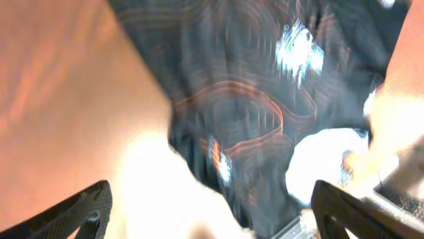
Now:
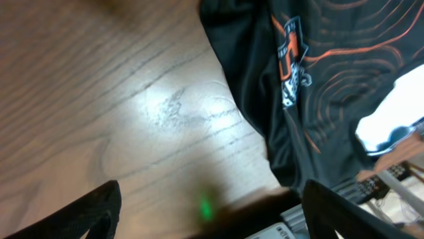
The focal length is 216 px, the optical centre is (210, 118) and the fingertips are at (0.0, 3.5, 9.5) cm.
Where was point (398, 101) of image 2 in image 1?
[304, 158]
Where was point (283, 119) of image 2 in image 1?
[227, 185]
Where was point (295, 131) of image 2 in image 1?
[238, 191]
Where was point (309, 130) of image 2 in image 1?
[248, 189]
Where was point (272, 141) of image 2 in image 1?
[226, 200]
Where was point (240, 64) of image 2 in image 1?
[191, 158]
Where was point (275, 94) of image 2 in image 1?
[216, 171]
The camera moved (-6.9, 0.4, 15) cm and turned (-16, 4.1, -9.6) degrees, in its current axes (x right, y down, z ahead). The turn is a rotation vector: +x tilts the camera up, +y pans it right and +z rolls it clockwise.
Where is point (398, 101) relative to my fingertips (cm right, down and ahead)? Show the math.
Match in image 1: (304, 158)
Lens distortion: small
With the camera's turn undone = (304, 158) rotated by (16, -4.1, 9.6) degrees = (282, 110)
Shift in x = 282 − 398 = -116 px
Pixels from centre = 282 − 210 = 72 px
Depth = (focal length × move right − pixels from centre × move ahead) / shift = (216 × (-6.9) − 72 × 15) / (-116) = (-1490.4 − 1080) / (-116) = -2570.4 / (-116) = 22.2 cm
Right of the camera ≈ 19.7 cm
Down from the camera ≈ -1.8 cm
From the fingertips = (right, down, depth) − fingertips = (19.7, -1.8, 22.2) − (0.0, 3.5, 9.5) = (19.7, -5.3, 12.7) cm
Would closing now pinch that exact spot? no
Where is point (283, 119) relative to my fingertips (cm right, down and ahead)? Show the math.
Match in image 1: (227, 185)
Lens distortion: small
With the camera's turn undone = (227, 185) rotated by (16, -4.1, 9.6) degrees = (205, 123)
Shift in x = 205 − 283 = -78 px
Pixels from centre = 205 − 210 = -5 px
Depth = (focal length × move right − pixels from centre × move ahead) / shift = (216 × (-6.9) − (-5) × 15) / (-78) = (-1490.4 − (-75)) / (-78) = -1415.4 / (-78) = 18.1 cm
Right of the camera = (x − centre x) × depth / focal length = (283 − 210) × 18.1 / 216 = 6.1 cm
Down from the camera = (y − centre y) × depth / focal length = (119 − 118) × 18.1 / 216 = 0.1 cm
From the fingertips = (right, down, depth) − fingertips = (6.1, 0.1, 18.1) − (0.0, 3.5, 9.5) = (6.1, -3.4, 8.6) cm
Would closing now pinch that exact spot? no
